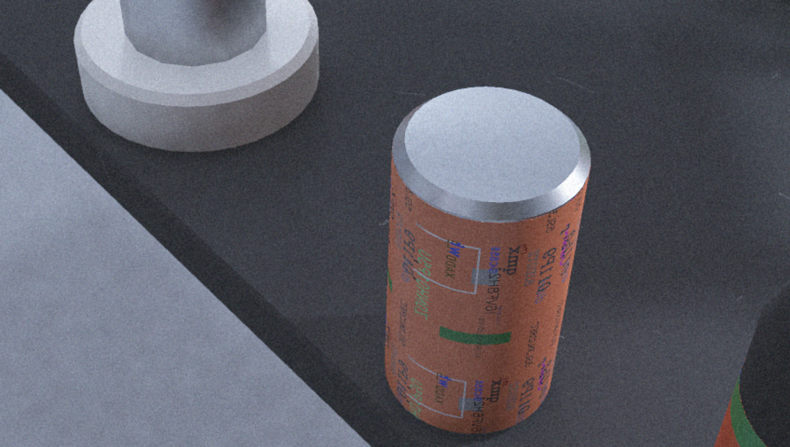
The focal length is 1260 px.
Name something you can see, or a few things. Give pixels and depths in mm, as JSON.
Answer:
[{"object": "can", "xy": [480, 255], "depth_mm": 406}]

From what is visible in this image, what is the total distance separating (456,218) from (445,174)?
15 millimetres

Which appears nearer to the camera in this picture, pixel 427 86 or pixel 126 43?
pixel 126 43

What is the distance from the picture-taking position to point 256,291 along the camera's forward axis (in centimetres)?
53.0

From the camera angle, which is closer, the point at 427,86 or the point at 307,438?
the point at 427,86

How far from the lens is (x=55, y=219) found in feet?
4.93

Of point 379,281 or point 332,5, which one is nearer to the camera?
point 379,281

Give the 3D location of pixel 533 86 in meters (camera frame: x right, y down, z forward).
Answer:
(0.070, -0.069, 0.633)

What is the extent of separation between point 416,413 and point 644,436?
3.46 inches

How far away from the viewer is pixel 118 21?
603mm

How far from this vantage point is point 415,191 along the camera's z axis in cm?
40.3

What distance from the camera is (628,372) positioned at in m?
0.50

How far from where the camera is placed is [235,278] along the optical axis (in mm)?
537

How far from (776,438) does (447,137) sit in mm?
145

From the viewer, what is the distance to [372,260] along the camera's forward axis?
544 millimetres

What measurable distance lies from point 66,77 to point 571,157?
1.030ft

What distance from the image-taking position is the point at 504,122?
0.42 m

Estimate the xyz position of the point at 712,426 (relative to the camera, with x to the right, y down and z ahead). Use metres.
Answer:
(0.123, 0.079, 0.486)
